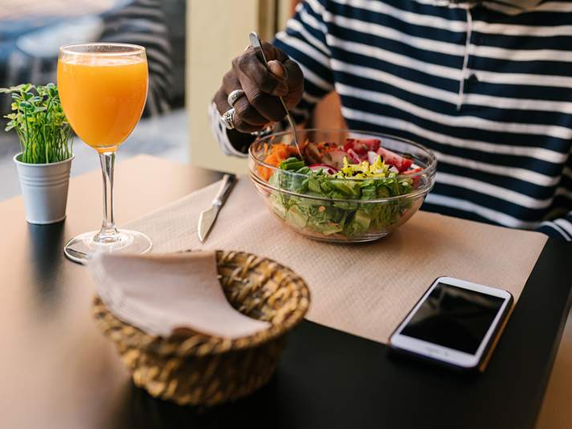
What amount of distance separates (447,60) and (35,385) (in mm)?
1174

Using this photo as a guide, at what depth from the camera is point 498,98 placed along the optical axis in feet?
4.56

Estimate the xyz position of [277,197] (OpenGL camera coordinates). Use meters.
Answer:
(-0.01, 0.03, -0.90)

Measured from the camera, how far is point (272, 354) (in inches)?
21.7

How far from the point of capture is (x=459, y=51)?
1423mm

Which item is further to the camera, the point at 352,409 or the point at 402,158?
the point at 402,158

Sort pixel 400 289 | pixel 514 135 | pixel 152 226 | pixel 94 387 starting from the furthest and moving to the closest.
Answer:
pixel 514 135 > pixel 152 226 > pixel 400 289 > pixel 94 387

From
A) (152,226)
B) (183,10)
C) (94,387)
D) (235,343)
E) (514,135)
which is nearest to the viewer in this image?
(235,343)

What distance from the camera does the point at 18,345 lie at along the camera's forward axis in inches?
25.4

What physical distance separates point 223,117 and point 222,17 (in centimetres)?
120

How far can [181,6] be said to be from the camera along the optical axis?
2209mm

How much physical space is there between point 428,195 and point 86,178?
31.4 inches

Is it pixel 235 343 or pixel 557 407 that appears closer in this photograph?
pixel 235 343

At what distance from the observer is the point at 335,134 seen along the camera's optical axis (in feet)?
3.85

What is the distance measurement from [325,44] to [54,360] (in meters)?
1.17

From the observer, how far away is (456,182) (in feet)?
4.81

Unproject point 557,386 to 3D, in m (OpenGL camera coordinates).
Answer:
(0.42, -0.27, -0.96)

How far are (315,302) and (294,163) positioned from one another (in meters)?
0.25

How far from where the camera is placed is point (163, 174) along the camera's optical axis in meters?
1.19

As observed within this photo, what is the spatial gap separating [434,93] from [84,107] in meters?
0.89

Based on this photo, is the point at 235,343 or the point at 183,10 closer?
the point at 235,343

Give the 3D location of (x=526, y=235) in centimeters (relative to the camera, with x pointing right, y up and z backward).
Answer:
(39, -3, -100)

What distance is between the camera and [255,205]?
1.04 metres
